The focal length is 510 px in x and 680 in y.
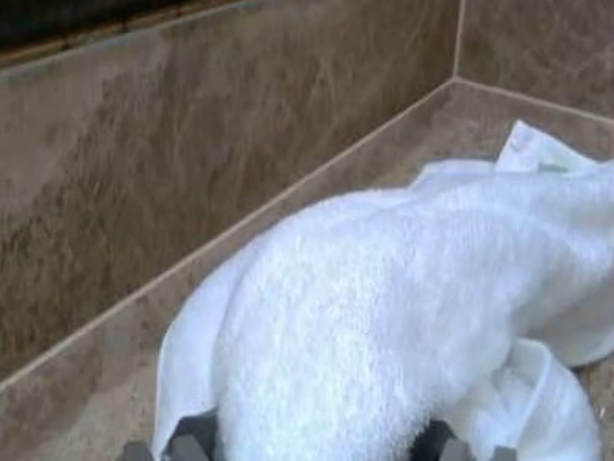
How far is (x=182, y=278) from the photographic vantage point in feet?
1.125

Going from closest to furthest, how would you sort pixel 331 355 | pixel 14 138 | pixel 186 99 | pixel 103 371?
pixel 331 355
pixel 14 138
pixel 103 371
pixel 186 99

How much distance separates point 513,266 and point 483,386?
0.044 m

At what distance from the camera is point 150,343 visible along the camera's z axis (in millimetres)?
298

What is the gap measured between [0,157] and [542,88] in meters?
0.534

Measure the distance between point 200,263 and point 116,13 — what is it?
0.135 meters

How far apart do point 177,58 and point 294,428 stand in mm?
203

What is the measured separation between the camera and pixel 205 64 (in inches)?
12.97

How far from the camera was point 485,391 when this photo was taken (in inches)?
8.25

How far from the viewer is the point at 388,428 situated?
177 mm

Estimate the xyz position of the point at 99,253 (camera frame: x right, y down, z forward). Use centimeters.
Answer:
(-12.3, 1.0, 29.5)

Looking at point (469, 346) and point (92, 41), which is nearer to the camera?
point (469, 346)

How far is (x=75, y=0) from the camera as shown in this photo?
0.825 feet

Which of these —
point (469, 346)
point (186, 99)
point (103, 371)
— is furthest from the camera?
point (186, 99)

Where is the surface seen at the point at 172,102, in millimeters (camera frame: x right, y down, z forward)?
(-83, -59, 315)

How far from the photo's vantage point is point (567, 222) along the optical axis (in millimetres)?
252

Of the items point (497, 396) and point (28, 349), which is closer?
point (497, 396)

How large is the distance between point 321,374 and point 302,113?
0.852ft

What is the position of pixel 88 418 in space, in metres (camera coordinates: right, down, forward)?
(-0.113, 0.073, 0.256)

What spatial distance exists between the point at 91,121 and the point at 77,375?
10.5 cm

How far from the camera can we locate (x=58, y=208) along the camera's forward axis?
270 mm

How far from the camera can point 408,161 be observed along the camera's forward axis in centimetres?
47.9

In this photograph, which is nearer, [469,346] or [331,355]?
[331,355]
